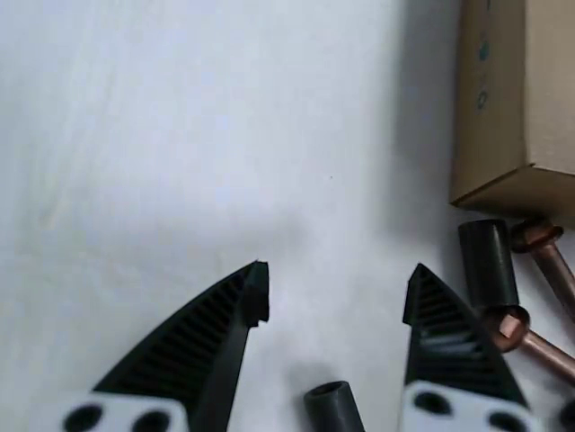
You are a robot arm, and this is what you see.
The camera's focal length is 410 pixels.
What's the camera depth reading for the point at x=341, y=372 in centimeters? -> About 15.8 cm.
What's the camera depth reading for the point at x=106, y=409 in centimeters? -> About 7.1 cm.
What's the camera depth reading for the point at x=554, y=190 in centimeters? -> About 14.2 cm.
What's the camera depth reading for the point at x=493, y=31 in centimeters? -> About 15.9 cm.
